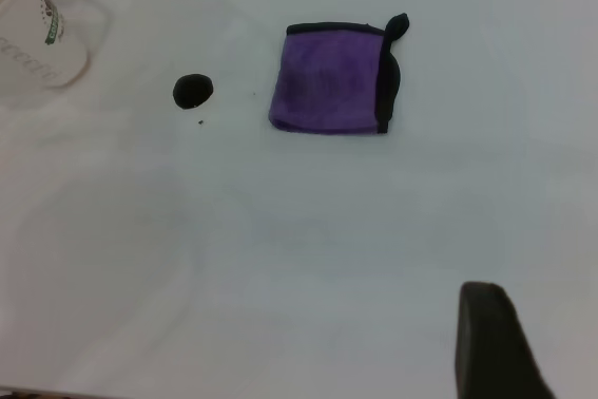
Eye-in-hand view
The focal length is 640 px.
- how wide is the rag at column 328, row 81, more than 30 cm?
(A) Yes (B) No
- (B)
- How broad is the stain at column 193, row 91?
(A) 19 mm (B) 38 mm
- (B)
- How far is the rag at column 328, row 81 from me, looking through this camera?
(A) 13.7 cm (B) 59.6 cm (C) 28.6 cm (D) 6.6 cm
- (B)
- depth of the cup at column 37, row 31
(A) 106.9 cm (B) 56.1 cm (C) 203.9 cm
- (B)
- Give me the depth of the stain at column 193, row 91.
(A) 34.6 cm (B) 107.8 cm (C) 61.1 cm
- (C)
